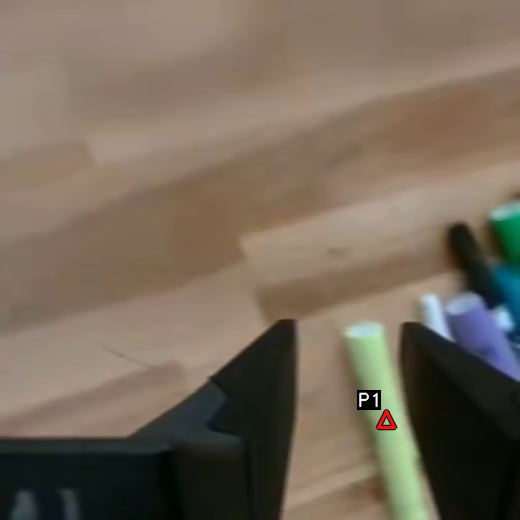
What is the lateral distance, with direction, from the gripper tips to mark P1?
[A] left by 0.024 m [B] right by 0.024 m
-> B
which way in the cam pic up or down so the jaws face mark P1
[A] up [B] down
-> B
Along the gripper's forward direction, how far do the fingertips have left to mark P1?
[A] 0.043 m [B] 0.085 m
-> B
